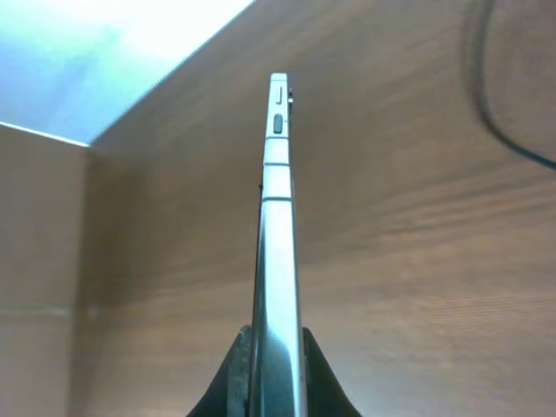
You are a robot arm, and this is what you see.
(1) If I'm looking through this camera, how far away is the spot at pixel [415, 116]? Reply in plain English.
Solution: The spot at pixel [415, 116] appears at a camera distance of 36.7 centimeters.
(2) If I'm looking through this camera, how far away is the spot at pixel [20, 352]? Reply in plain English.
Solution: The spot at pixel [20, 352] appears at a camera distance of 75.2 centimeters.
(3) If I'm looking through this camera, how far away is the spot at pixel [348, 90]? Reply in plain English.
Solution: The spot at pixel [348, 90] appears at a camera distance of 43.0 centimeters.
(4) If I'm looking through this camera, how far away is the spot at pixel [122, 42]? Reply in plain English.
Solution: The spot at pixel [122, 42] appears at a camera distance of 64.2 centimeters.
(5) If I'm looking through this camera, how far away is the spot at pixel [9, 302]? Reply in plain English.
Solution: The spot at pixel [9, 302] appears at a camera distance of 76.5 centimeters.
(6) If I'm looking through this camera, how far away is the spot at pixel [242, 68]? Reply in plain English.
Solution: The spot at pixel [242, 68] appears at a camera distance of 57.4 centimeters.
